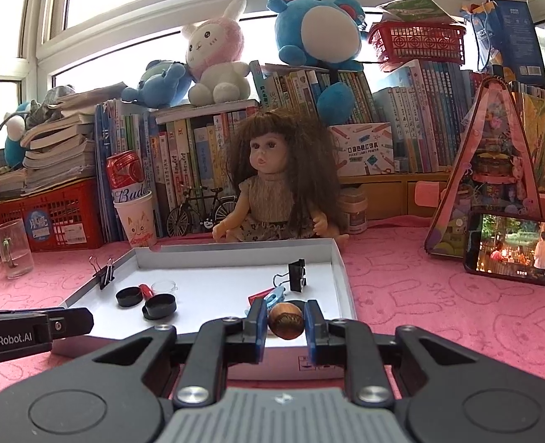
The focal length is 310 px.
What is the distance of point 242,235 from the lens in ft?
1.659

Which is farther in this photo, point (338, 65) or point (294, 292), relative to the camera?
point (338, 65)

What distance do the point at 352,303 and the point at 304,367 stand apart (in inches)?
2.92

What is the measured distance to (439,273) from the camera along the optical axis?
13.57 inches

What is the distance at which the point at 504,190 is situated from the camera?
32.5 centimetres

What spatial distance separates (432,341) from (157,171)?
611 millimetres

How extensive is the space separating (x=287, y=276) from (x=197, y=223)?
0.281 meters

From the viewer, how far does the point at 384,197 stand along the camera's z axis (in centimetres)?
55.0

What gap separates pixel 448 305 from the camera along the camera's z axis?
27.7 centimetres

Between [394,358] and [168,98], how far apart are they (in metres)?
0.661

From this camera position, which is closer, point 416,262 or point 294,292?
point 294,292

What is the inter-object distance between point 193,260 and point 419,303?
30.5 cm

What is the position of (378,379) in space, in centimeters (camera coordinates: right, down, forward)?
(2.4, 3.5, 6.1)

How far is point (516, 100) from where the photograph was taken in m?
0.449

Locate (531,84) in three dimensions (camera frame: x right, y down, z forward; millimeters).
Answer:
(554, -304, 445)

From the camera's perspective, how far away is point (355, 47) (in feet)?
1.917

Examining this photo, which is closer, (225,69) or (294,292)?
(294,292)

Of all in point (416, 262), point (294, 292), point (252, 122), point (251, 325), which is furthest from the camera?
point (252, 122)

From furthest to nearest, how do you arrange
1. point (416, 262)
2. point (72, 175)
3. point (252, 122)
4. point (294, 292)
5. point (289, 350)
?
point (72, 175) > point (252, 122) > point (416, 262) > point (294, 292) > point (289, 350)

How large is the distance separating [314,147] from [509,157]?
0.282 metres

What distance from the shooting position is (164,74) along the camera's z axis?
0.582 m

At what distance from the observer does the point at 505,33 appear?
43.7cm

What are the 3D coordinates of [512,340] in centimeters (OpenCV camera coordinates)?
(21.3, 10.5, 20.0)
